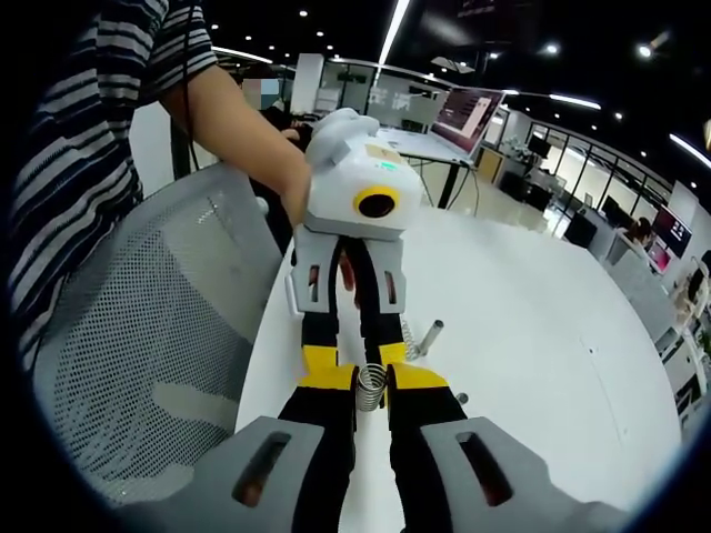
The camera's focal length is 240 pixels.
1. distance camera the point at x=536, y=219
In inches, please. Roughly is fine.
145 inches
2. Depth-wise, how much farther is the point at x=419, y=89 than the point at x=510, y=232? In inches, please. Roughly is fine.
154 inches
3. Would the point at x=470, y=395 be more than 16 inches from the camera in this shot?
No
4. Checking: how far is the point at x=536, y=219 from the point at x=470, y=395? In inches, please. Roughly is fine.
191 inches
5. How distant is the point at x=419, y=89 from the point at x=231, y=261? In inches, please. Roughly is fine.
246 inches
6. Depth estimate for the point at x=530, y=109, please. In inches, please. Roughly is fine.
159 inches
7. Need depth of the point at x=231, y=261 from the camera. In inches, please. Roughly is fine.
10 inches
